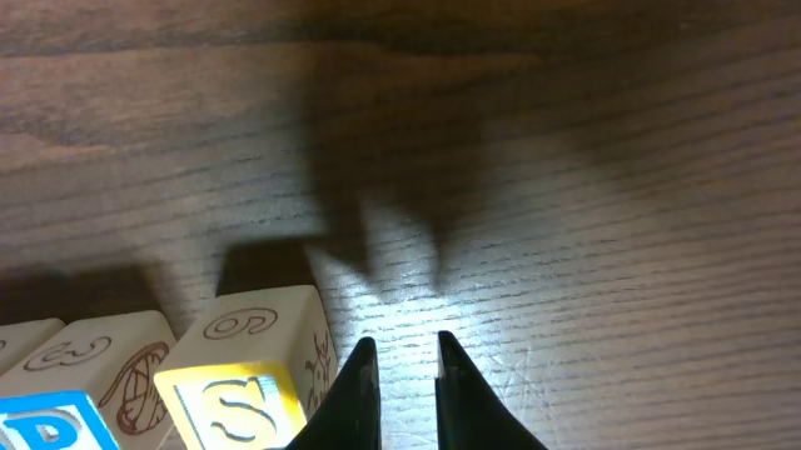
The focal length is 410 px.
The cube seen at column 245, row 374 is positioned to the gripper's left.
